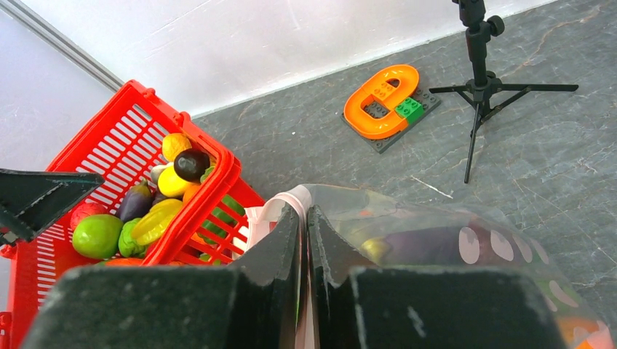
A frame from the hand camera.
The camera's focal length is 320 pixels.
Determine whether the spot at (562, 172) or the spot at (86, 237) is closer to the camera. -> The spot at (562, 172).
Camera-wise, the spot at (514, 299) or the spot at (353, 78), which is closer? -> The spot at (514, 299).
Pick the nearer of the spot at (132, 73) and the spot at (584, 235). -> The spot at (584, 235).
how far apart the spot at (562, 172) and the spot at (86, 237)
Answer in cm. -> 69.1 centimetres.
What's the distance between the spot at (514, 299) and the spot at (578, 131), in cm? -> 47.1 centimetres.
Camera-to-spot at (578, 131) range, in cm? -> 38.1 centimetres.
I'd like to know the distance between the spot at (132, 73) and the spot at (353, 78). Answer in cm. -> 60.8 centimetres.
